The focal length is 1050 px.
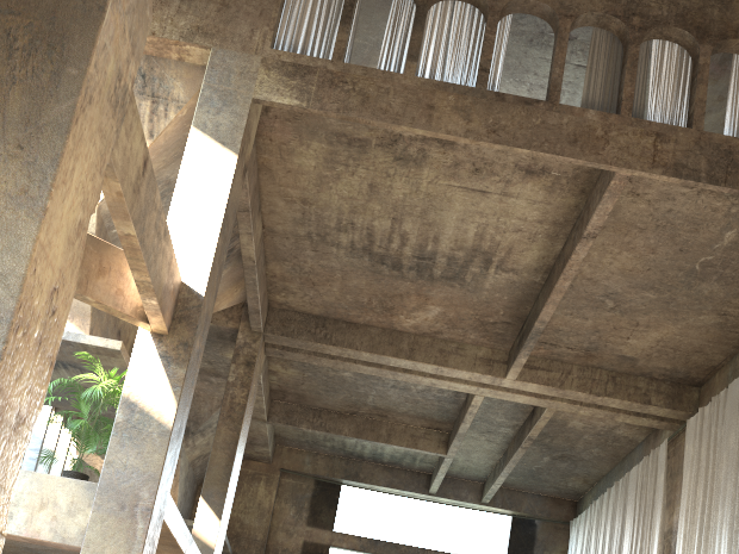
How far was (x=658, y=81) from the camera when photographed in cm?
1356

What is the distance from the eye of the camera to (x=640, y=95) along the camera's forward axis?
13.5 metres

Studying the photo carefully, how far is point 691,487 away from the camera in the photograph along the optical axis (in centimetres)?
1791

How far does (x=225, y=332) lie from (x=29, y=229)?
611 inches

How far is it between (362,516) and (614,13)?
45.3m

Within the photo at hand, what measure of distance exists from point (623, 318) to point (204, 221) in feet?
26.9

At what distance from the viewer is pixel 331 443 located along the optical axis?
26.8 m

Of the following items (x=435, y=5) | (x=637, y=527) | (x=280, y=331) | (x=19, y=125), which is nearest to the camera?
(x=19, y=125)

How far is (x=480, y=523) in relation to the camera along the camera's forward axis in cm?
5567

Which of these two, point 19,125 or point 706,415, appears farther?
point 706,415

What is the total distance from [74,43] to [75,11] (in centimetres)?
16

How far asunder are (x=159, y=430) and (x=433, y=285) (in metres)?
7.55

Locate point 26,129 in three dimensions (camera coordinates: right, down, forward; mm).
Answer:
(-1384, -585, 4387)

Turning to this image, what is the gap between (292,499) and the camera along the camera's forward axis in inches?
1082

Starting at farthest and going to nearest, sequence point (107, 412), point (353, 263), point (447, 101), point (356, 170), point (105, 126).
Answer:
1. point (353, 263)
2. point (107, 412)
3. point (356, 170)
4. point (447, 101)
5. point (105, 126)

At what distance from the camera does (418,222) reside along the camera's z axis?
15.8 m

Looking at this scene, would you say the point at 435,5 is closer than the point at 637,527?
Yes

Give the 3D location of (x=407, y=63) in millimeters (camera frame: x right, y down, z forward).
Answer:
(447, -2496, 13037)

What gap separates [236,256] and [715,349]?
27.0 ft

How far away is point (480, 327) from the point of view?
1867 centimetres

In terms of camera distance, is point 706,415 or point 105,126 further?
point 706,415

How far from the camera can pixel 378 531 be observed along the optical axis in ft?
182

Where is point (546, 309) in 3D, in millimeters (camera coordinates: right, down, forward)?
(2738, 505, 16326)
